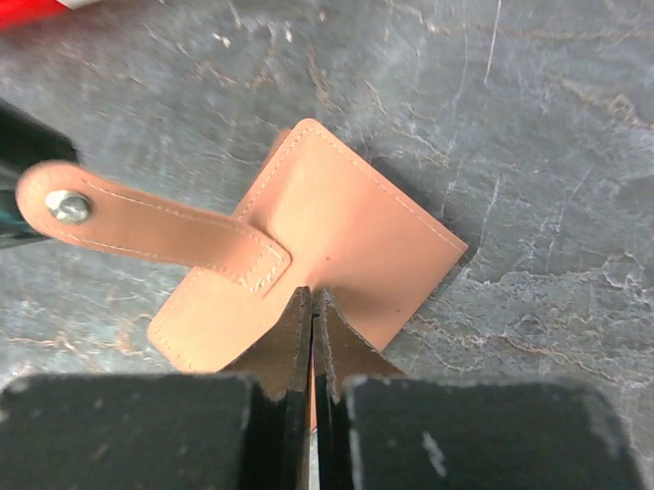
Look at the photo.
So is pixel (118, 348) further from the camera than 0.1 metres, would you say? Write 1 for yes and 0 for no. Answer: 1
Camera-to-pixel (640, 225) range? Use a full sentence. Answer: Measured from the camera, pixel (640, 225) is 0.136 metres away.
Is pixel (111, 347) less than 0.39 metres away from where the picture was taken? Write 1 for yes and 0 for no. Answer: 1
how far is it pixel (118, 348) to pixel (111, 347)
Use a full sentence. Answer: The distance separating pixel (118, 348) and pixel (111, 347) is roughly 0.004 metres.
Of pixel (235, 78) and pixel (507, 65), is the latter farther from the camera? Write 1 for yes and 0 for no. Answer: 0
How far does pixel (507, 65) sit from pixel (372, 135)? Use a full sentence. Answer: In the real scene, pixel (372, 135) and pixel (507, 65) are separated by 0.051 metres, point to point.
Tell me how far it is between pixel (235, 78) and pixel (640, 225). Use a full sentence. Answer: The real-world distance between pixel (235, 78) and pixel (640, 225) is approximately 0.161 metres.
